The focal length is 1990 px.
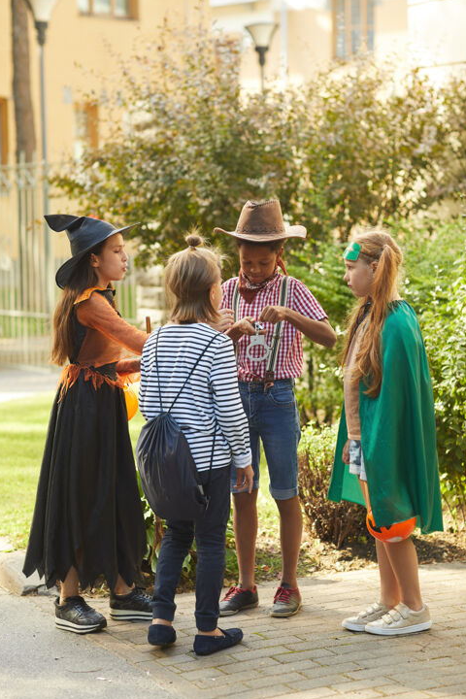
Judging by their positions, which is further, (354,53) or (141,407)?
(354,53)

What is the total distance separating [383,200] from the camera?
778 inches

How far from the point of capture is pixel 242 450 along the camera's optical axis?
821 cm

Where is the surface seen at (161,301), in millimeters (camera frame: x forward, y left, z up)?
(23478, 842, 567)

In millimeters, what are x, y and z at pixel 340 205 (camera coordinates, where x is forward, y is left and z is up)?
(19347, -1044, 1403)

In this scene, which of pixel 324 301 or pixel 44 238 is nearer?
pixel 324 301

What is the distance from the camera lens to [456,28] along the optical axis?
18992 millimetres

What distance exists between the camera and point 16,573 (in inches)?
408

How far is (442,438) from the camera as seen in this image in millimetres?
11301

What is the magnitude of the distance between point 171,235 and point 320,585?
9.84 meters

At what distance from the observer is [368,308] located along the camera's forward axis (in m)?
8.74

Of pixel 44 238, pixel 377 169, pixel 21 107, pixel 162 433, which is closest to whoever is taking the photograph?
pixel 162 433

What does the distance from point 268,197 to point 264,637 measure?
987 centimetres

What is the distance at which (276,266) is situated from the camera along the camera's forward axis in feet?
31.6

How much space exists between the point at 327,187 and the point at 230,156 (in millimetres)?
1074

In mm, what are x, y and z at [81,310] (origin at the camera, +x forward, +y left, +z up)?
(8886, 679, 176)

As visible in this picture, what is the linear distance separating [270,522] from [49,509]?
13.5 ft

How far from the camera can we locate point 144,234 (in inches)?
788

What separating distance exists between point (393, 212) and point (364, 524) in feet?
27.8

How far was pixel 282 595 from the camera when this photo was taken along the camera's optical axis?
9.31 metres

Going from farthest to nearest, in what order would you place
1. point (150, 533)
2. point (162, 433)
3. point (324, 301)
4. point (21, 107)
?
point (21, 107) > point (324, 301) > point (150, 533) > point (162, 433)

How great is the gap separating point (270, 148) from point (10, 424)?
399cm

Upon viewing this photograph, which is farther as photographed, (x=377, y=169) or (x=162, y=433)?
(x=377, y=169)
